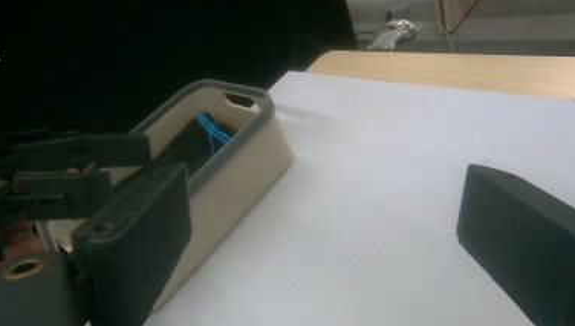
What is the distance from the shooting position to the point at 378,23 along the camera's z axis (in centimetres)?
201.2

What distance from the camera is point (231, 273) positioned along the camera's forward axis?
1.084 ft

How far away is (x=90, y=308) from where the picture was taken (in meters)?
0.063

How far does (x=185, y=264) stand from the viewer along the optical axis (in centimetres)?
33.7

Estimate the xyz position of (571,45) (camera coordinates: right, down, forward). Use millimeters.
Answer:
(1146, -475, 1304)

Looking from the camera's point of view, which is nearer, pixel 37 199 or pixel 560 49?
pixel 37 199

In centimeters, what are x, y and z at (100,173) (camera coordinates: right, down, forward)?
(-9.3, 0.5, 16.5)

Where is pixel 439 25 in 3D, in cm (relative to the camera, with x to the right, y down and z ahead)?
(78.1, -70.6, 166.9)

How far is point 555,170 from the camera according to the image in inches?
10.55

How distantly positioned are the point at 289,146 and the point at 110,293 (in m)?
0.346

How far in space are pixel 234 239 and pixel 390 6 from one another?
2.150 meters

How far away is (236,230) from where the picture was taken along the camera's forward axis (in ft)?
1.207

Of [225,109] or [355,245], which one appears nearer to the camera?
[355,245]

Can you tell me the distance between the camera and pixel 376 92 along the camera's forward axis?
0.437 metres

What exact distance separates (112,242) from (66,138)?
214mm

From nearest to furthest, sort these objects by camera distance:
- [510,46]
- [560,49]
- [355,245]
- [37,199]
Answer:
[37,199] < [355,245] < [560,49] < [510,46]

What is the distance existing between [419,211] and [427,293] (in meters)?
0.073

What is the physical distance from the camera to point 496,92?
35.1 centimetres

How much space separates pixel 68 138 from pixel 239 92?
21.6cm

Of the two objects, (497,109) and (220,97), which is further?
(220,97)

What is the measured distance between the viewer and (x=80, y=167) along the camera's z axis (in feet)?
0.768

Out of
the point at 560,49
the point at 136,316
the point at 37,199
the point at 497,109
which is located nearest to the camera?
the point at 136,316

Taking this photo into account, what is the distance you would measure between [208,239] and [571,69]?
0.435 metres
